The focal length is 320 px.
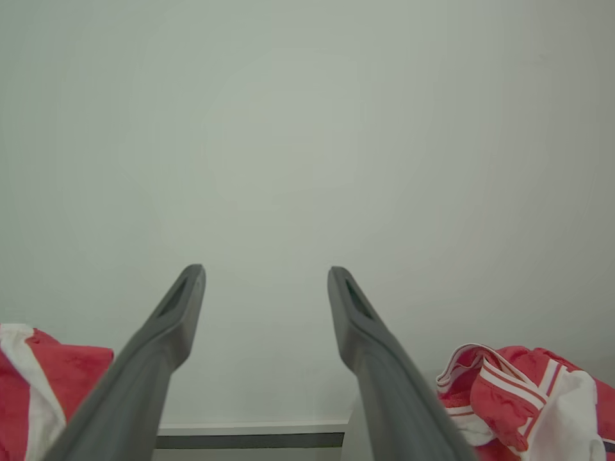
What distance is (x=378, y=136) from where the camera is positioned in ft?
2.125

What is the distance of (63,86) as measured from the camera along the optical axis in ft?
1.971

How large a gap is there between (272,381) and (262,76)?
666 mm

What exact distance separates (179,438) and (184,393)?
0.133 metres

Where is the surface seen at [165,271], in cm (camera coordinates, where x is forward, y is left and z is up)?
(66.1, 31.9, -9.2)

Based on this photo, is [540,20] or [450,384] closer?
[450,384]

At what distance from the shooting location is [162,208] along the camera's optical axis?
2.114 feet

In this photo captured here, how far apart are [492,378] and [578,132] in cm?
58.7

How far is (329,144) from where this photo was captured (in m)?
0.645

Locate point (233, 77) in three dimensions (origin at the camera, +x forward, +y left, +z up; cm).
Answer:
(61.9, 14.7, 30.0)

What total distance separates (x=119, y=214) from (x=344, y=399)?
67.1 cm

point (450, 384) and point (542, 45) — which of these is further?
point (542, 45)

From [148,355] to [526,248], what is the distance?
2.590 ft

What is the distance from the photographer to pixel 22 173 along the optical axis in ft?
2.028

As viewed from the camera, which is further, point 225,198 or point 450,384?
point 225,198

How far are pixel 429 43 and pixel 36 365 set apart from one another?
0.749 meters

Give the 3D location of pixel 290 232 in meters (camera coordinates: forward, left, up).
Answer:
(0.664, 0.039, -0.005)

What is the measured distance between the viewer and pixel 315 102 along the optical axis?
634 millimetres

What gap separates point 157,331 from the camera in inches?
2.84

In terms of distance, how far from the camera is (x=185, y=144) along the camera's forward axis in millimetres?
630

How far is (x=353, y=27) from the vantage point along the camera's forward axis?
61.9 centimetres
